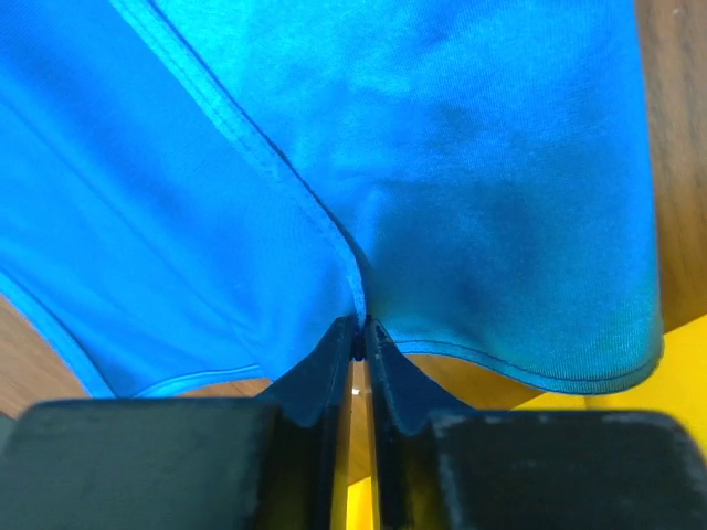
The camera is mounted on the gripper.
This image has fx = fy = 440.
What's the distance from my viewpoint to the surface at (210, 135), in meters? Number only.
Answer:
0.128
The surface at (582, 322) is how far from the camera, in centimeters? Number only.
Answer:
11.3
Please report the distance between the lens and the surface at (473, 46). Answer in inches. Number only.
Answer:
3.7
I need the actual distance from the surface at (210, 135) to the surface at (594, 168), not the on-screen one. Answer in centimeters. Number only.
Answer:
10.3
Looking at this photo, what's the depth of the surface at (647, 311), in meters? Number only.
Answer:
0.107
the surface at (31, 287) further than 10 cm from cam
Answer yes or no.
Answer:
yes
